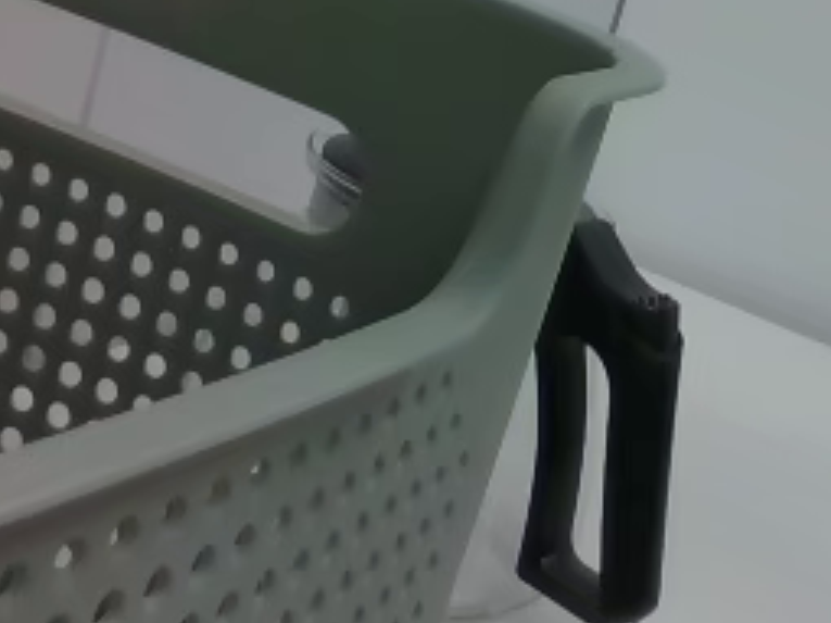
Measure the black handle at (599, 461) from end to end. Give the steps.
True size ≈ 10.6 cm
Edge pixels: (585, 620), (619, 244)
Size in pixels = √((619 - 585)² + (620 - 244)²) = 378 px
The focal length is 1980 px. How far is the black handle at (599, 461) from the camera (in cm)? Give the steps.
Depth = focal length · true size / size in pixels = 1980 · 10.6 / 378 = 55.5 cm
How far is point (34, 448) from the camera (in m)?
0.22
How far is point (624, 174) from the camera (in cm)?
101.5
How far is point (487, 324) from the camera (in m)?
0.32
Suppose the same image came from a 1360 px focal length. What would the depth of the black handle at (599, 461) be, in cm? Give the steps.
Depth = focal length · true size / size in pixels = 1360 · 10.6 / 378 = 38.1 cm
